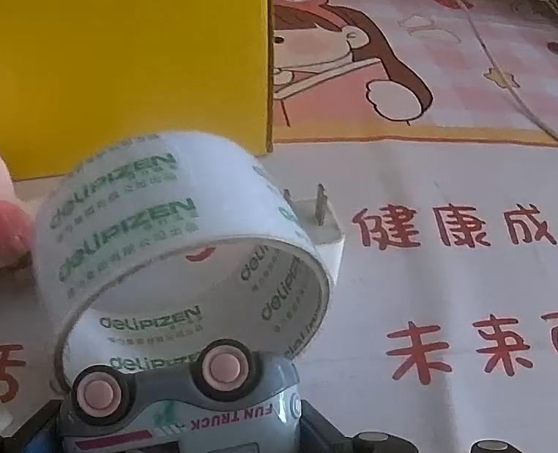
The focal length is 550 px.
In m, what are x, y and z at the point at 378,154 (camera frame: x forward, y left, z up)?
(0.273, -0.051, 0.036)

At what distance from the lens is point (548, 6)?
1.509 feet

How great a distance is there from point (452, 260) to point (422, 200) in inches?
1.46

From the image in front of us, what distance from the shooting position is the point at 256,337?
0.170 m

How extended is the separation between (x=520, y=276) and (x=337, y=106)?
0.455 ft

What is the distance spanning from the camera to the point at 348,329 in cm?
19.9

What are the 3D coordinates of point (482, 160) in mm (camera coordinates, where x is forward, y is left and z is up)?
(275, -109, 36)

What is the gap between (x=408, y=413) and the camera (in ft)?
0.576

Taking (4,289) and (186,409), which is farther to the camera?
(4,289)

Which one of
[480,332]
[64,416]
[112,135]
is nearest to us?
[64,416]

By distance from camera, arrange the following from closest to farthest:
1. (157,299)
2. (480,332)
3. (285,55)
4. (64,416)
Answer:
(64,416), (157,299), (480,332), (285,55)

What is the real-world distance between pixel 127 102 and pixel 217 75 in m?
0.039

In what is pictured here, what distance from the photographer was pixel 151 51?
20.6 cm

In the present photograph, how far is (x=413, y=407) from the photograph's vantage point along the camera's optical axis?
17.7 centimetres

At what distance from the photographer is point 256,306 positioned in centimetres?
17.2

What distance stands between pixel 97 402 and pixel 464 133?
0.250 metres

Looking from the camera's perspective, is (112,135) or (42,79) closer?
(42,79)

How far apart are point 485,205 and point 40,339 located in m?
0.206

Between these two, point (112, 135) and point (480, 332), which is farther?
point (112, 135)

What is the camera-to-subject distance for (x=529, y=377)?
0.613 ft

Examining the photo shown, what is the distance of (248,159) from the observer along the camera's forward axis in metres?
0.155

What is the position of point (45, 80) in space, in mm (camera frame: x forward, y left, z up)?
(207, 94, 63)
